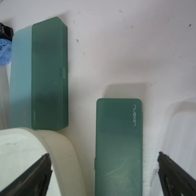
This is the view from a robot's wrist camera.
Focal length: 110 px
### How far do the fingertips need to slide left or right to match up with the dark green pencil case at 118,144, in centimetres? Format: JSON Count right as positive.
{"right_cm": 2.4}

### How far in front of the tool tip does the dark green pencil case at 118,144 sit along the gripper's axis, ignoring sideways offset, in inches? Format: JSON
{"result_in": 2.1}

